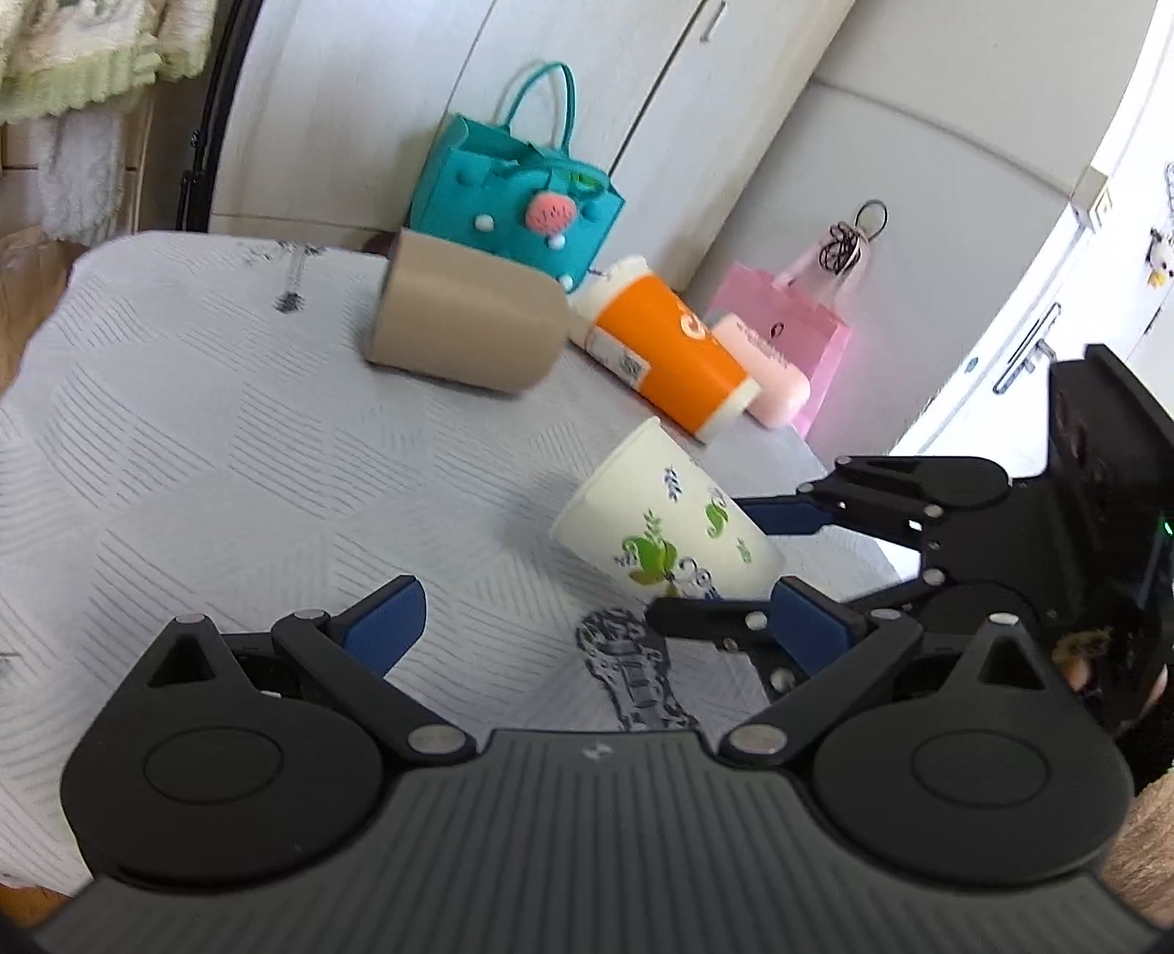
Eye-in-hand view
Taking the pink bag at x=784, y=306 as the fixed target, in which direction, right or left, must the beige cup at x=467, y=316 travel within the frame?
Answer: Right.
Locate the beige cup at x=467, y=316 first; is the pink bottle on its left or right side in the image?
Answer: Right.
In terms of width, is the beige cup at x=467, y=316 smaller than 0.09 m?
Answer: Yes.
The orange cup at x=637, y=329 narrower than 0.089 m?
Answer: Yes.
